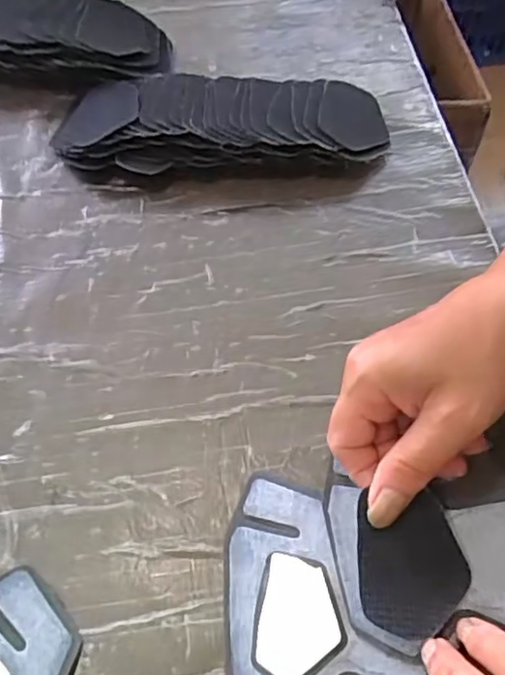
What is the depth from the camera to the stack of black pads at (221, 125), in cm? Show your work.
Edge pixels: (52, 140), (386, 120)
Physical span across the line of sight ≈ 23.3 cm
Apparent span = √((386 − 52)² + (140 − 120)²) = 335 px
Focal length ≈ 630 px
Depth = focal length × physical span ÷ apparent span = 630 × 23.3 ÷ 335 = 43.8 cm
